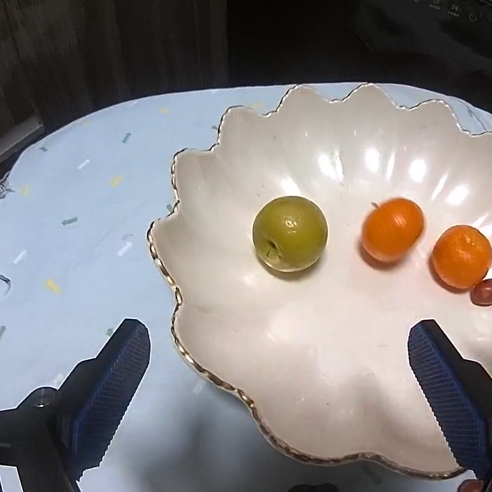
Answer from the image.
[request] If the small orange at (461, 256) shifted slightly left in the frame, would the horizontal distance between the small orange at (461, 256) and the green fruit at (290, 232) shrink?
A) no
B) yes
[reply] B
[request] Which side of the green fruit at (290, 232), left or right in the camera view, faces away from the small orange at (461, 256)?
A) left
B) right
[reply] A
